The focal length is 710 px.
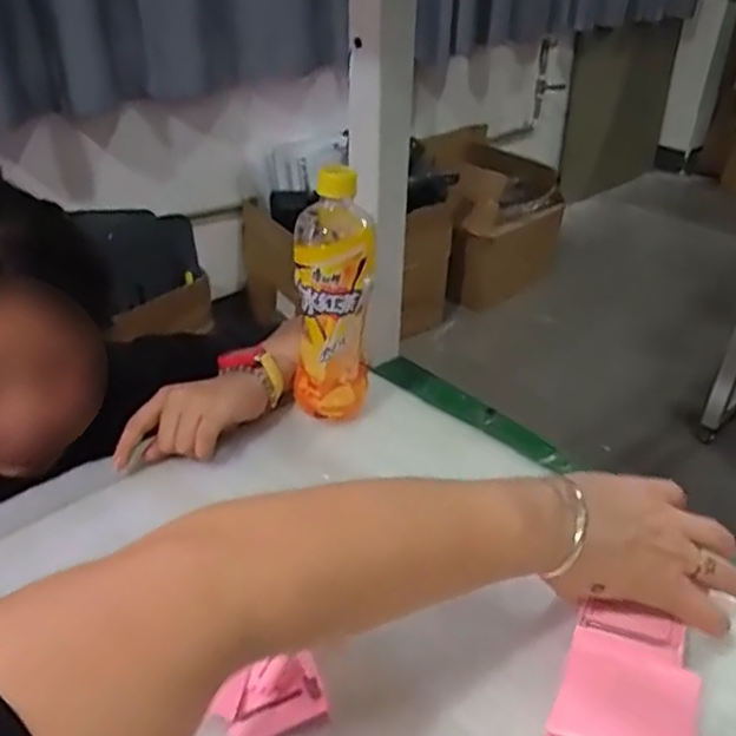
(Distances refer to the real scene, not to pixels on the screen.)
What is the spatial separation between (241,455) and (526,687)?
0.984 ft

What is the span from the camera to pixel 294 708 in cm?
40.1

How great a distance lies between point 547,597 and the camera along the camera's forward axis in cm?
48.0

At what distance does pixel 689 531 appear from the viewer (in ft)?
1.35

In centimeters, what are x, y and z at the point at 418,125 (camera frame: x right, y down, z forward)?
(18.4, -89.2, 259.3)

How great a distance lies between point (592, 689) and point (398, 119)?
472 millimetres

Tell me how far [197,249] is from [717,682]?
1.79 meters

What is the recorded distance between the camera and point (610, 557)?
396mm

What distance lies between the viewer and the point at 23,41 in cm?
157.5

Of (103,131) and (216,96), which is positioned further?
(216,96)

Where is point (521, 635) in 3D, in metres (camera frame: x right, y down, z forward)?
(0.097, 0.168, 0.444)

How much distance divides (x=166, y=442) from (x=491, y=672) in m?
0.31

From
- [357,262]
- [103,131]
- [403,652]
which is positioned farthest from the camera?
[103,131]

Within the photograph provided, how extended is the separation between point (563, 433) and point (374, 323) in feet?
3.62

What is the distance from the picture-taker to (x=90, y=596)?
8.80 inches

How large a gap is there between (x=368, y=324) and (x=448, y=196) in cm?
168.4

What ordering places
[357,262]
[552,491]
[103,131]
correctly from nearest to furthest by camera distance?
[552,491]
[357,262]
[103,131]

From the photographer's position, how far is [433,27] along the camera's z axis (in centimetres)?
237.2

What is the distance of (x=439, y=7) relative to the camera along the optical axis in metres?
2.33

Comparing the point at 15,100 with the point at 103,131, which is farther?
the point at 103,131

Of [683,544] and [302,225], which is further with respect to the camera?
[302,225]

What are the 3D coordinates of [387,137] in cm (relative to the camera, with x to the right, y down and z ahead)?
(1.7, -20.3, 62.0)

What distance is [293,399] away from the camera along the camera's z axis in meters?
0.65
